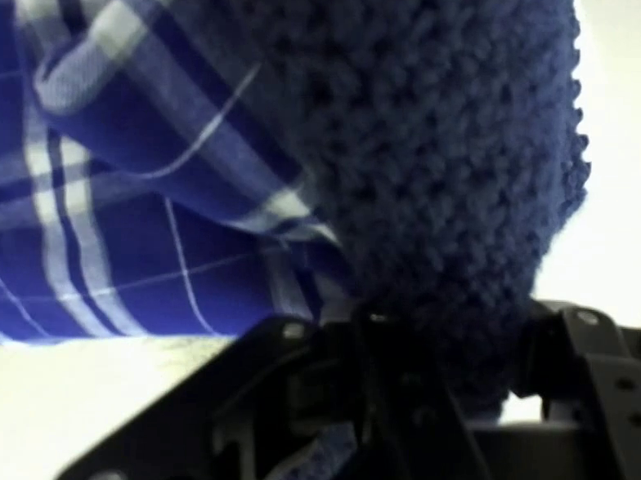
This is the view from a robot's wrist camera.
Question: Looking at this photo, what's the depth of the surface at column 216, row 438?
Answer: 0.094 m

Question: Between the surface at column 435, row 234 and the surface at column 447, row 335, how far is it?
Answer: 0.025 m

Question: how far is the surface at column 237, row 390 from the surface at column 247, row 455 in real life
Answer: 0.013 m

